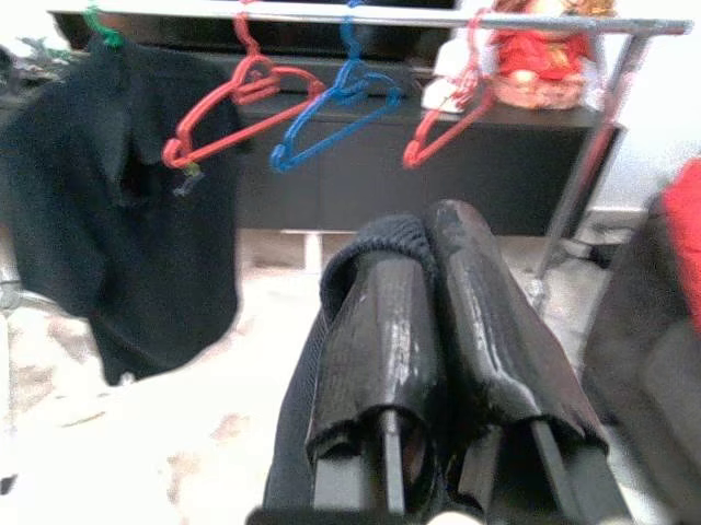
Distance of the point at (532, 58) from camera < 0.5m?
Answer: No
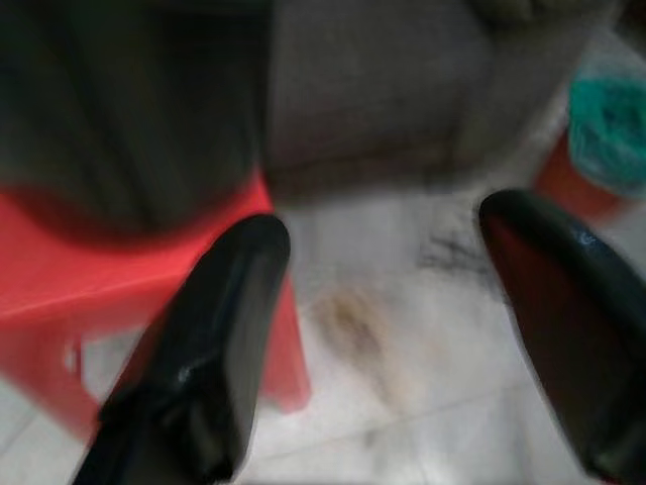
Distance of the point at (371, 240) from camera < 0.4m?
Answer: No
